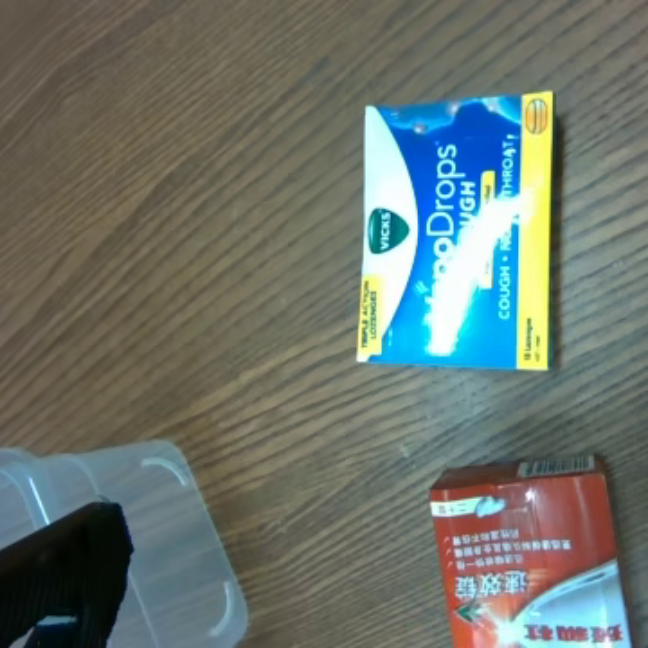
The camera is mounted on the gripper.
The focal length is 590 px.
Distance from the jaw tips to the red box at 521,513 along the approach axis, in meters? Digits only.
0.105
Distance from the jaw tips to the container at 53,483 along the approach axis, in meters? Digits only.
0.103
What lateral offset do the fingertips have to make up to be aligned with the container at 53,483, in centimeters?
13.2 to the left
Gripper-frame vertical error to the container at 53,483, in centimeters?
7.7 down
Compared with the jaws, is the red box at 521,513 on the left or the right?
right
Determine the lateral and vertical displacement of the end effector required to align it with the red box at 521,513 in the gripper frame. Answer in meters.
0.048 to the right, 0.092 down
